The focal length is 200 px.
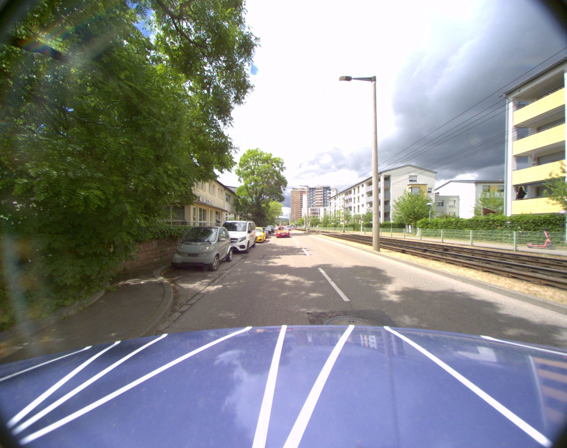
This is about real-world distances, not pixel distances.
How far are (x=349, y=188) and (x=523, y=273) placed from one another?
6152 centimetres

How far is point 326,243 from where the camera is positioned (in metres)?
17.5

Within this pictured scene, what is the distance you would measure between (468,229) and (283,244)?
18.5 metres

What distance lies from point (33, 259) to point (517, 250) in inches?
821

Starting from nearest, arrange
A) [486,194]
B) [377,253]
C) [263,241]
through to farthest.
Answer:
[377,253], [263,241], [486,194]

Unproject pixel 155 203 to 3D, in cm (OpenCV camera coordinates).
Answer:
(-218, -38, 338)

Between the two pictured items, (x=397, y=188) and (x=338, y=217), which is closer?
(x=397, y=188)

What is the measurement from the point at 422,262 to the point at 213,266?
9146 millimetres

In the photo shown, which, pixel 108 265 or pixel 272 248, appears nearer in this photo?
pixel 108 265

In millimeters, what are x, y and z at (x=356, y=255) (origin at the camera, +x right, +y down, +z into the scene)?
(3798, 1535, 10552)

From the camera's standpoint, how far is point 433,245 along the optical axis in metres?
16.3

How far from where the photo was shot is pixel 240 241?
10.8m

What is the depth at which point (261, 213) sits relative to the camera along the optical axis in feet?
110

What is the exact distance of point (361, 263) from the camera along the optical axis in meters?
8.39

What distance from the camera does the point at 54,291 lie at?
2.91 metres

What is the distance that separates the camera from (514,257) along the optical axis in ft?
34.8

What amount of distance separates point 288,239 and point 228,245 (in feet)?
47.4

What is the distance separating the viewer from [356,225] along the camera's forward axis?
48932 mm

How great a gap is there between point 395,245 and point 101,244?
1878 cm

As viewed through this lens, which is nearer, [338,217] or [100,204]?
[100,204]

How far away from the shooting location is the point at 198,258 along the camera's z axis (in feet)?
21.4

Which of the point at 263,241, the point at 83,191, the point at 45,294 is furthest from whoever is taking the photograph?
the point at 263,241

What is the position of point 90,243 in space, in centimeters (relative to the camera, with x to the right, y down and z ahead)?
(-316, 28, 324)
